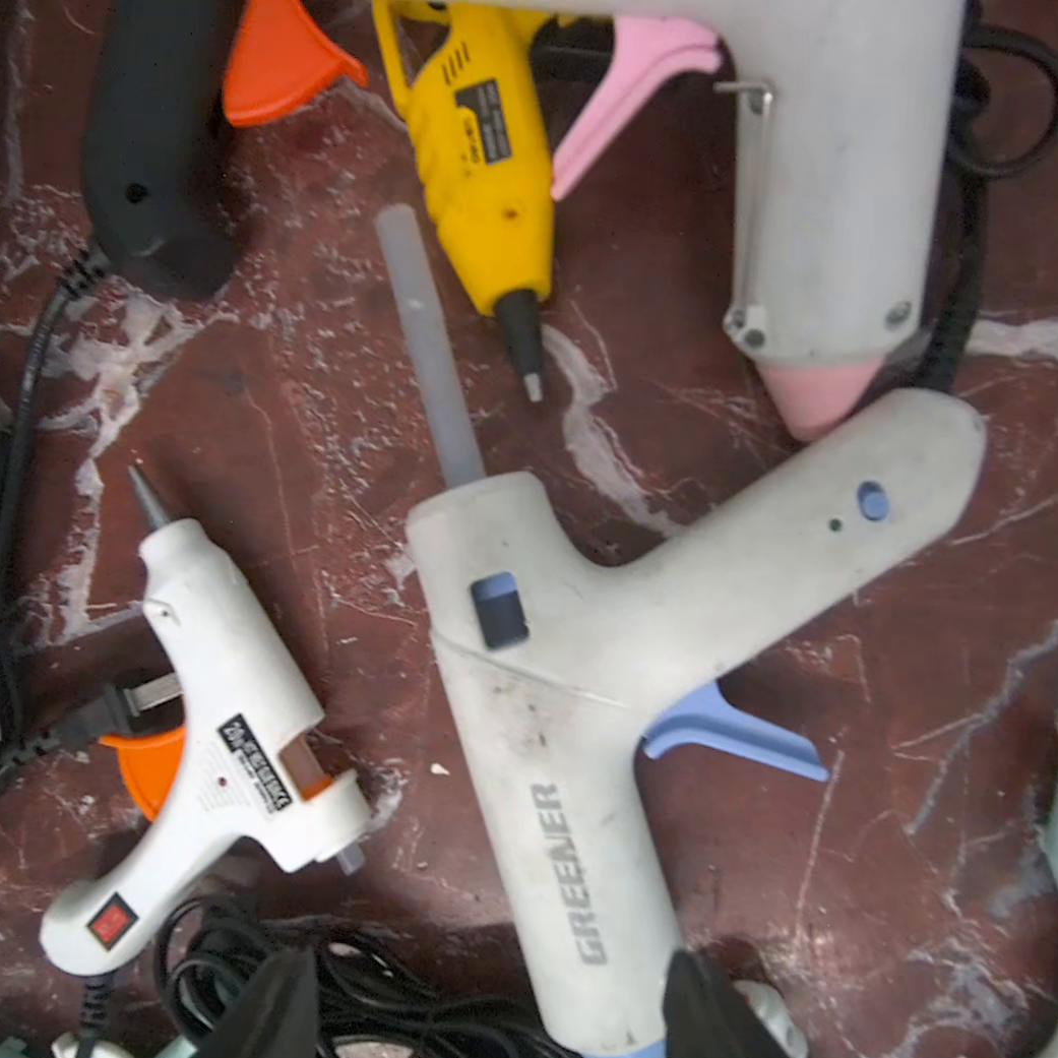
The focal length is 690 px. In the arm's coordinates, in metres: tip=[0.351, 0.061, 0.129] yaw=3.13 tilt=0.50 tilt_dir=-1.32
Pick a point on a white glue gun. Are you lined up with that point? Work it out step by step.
White glue gun: pixel (253, 785)
Where the gripper would land: (532, 818)
Gap right in the image ≈ -0.084 m
Gap up in the image ≈ 0.000 m
Image right, in the arm's axes = (cos(yaw), sin(yaw)) = (cos(3.13), sin(3.13)) = (-1.000, 0.012)
Image up, in the arm's axes = (-sin(yaw), cos(yaw)) = (-0.012, -1.000)
Move = gap right × image right + gap up × image up = -0.084 × (-1.000, 0.012) + 0.000 × (-0.012, -1.000) = (0.084, -0.001) m
Target = tip + move = (0.351, 0.061) + (0.084, -0.001) = (0.435, 0.060) m
Length of the move = √(0.084² + (-0.001)²) = 0.084 m
Lined up (within 0.02 m)? 0.084 ≥ 0.02, so no
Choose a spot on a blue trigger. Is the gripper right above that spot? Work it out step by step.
Blue trigger: pixel (700, 722)
Where the gripper would land: (532, 818)
Gap right in the image ≈ 0.045 m
Gap up in the image ≈ 0.023 m
Image right, in the arm's axes = (cos(yaw), sin(yaw)) = (cos(3.13), sin(3.13)) = (-1.000, 0.012)
Image up, in the arm's axes = (-sin(yaw), cos(yaw)) = (-0.012, -1.000)
Move = gap right × image right + gap up × image up = 0.045 × (-1.000, 0.012) + 0.023 × (-0.012, -1.000) = (-0.045, -0.022) m
Target = tip + move = (0.351, 0.061) + (-0.045, -0.022) = (0.306, 0.039) m
Length of the move = √((-0.045)² + (-0.022)²) = 0.050 m
Lined up (within 0.02 m)? 0.050 ≥ 0.02, so no
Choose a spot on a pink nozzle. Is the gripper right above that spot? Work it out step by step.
Pink nozzle: pixel (816, 395)
Where the gripper would land: (532, 818)
Gap right in the image ≈ 0.073 m
Gap up in the image ≈ 0.103 m
Image right, in the arm's axes = (cos(yaw), sin(yaw)) = (cos(3.13), sin(3.13)) = (-1.000, 0.012)
Image up, in the arm's axes = (-sin(yaw), cos(yaw)) = (-0.012, -1.000)
Move = gap right × image right + gap up × image up = 0.073 × (-1.000, 0.012) + 0.103 × (-0.012, -1.000) = (-0.074, -0.102) m
Target = tip + move = (0.351, 0.061) + (-0.074, -0.102) = (0.277, -0.041) m
Length of the move = √((-0.074)² + (-0.102)²) = 0.126 m
Lined up (within 0.02 m)? 0.126 ≥ 0.02, so no
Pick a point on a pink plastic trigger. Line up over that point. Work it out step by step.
Pink plastic trigger: pixel (660, 44)
Where the gripper would land: (532, 818)
Gap right in the image ≈ 0.030 m
Gap up in the image ≈ 0.173 m
Image right, in the arm's axes = (cos(yaw), sin(yaw)) = (cos(3.13), sin(3.13)) = (-1.000, 0.012)
Image up, in the arm's axes = (-sin(yaw), cos(yaw)) = (-0.012, -1.000)
Move = gap right × image right + gap up × image up = 0.030 × (-1.000, 0.012) + 0.173 × (-0.012, -1.000) = (-0.032, -0.173) m
Target = tip + move = (0.351, 0.061) + (-0.032, -0.173) = (0.319, -0.112) m
Length of the move = √((-0.032)² + (-0.173)²) = 0.176 m
Lined up before moving (within 0.02 m)? 0.176 ≥ 0.02, so no
